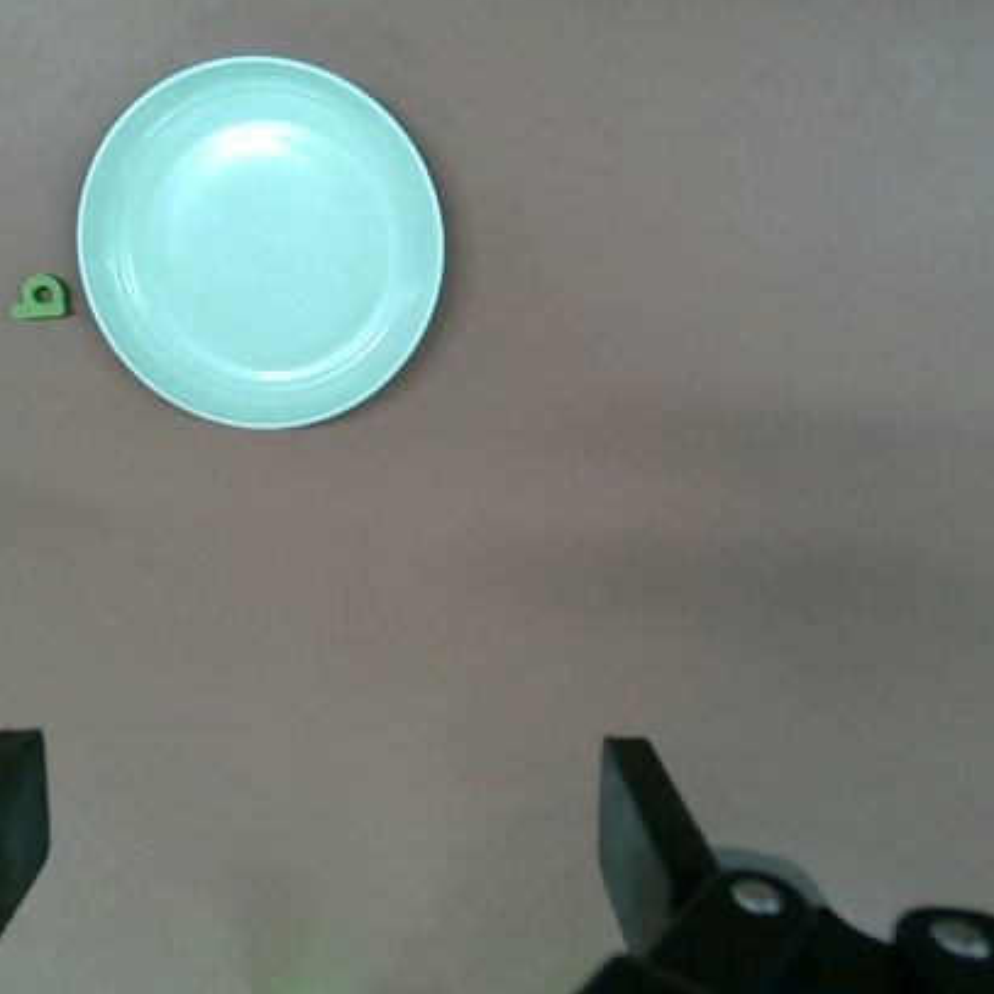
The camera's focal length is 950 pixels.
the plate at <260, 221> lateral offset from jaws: Left: 0.061 m.
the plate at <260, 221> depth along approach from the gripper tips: 0.382 m.
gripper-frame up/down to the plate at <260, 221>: Up: 0.124 m.
